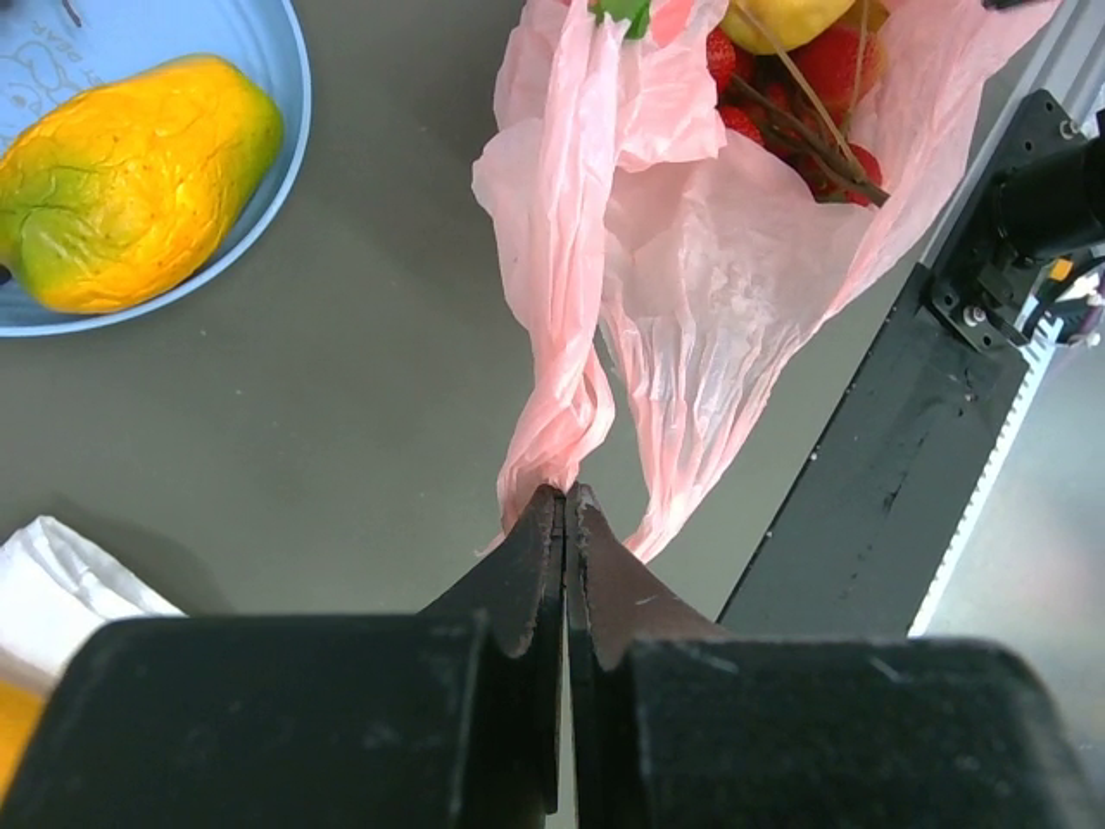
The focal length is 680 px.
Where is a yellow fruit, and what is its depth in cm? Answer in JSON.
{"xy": [125, 189], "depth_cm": 20.9}
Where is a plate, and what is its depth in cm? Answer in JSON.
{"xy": [52, 56], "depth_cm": 25.7}
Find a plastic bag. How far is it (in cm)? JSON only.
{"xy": [650, 228], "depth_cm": 20.5}
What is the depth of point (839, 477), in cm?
39.1
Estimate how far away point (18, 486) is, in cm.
24.9
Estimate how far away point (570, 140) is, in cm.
12.6
